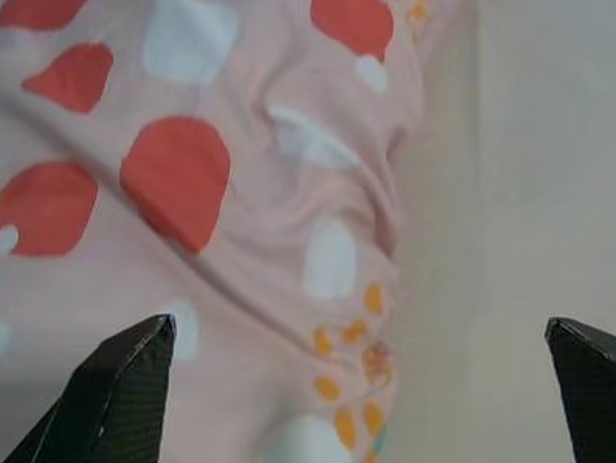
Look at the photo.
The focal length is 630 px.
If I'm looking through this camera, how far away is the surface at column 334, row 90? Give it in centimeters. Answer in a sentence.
The distance between the lens and the surface at column 334, row 90 is 30.3 centimeters.
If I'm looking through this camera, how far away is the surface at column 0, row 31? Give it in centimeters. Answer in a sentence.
The distance between the lens and the surface at column 0, row 31 is 32.4 centimeters.
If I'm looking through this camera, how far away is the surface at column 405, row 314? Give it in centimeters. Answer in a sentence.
The distance between the lens and the surface at column 405, row 314 is 34.6 centimeters.
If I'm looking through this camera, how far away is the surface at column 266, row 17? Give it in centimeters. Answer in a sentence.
The distance between the lens and the surface at column 266, row 17 is 31.4 centimeters.
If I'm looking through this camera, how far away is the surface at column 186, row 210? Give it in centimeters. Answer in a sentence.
The distance between the lens and the surface at column 186, row 210 is 26.6 centimeters.
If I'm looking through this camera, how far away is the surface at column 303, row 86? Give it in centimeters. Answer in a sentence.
The distance between the lens and the surface at column 303, row 86 is 30.0 centimeters.
